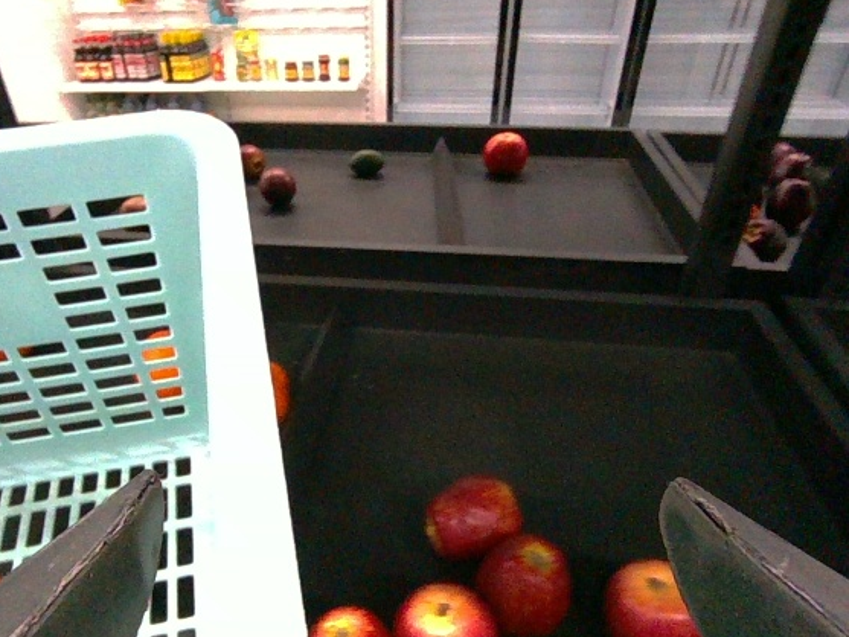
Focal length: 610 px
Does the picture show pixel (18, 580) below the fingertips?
Yes.

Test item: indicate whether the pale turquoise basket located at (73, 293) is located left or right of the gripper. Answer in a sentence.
Relative to the gripper, the pale turquoise basket is on the left.

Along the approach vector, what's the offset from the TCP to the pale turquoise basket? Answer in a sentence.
Ignoring sideways offset, the pale turquoise basket is ahead of the fingertips along the gripper's axis by 21.3 cm.

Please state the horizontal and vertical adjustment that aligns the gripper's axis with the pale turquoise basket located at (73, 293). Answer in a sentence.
To line the gripper up with the pale turquoise basket located at (73, 293) in its own frame, it should move 15.8 cm left and 5.7 cm down.

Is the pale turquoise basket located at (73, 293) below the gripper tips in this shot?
No.

